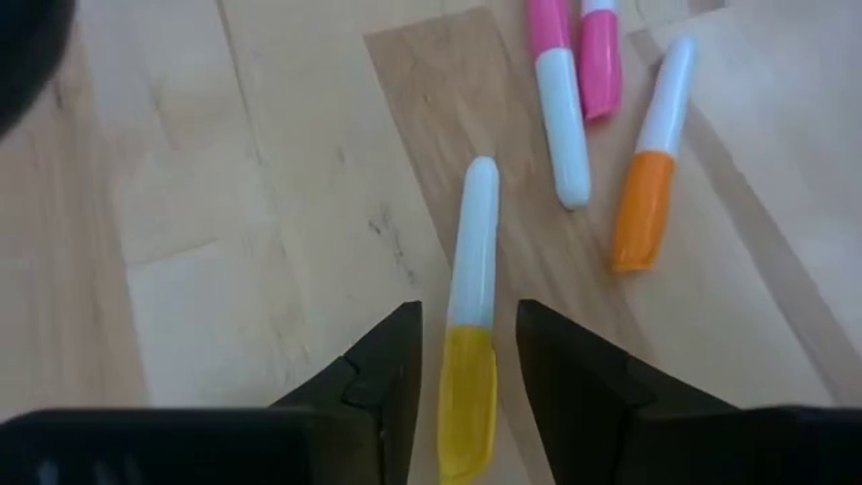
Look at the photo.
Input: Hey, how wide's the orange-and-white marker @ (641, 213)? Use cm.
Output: 1.2 cm, roughly.
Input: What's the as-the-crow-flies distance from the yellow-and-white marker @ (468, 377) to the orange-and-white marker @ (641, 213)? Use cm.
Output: Roughly 6.9 cm in a straight line.
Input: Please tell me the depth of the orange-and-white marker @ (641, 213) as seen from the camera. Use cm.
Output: The depth is 12.6 cm.
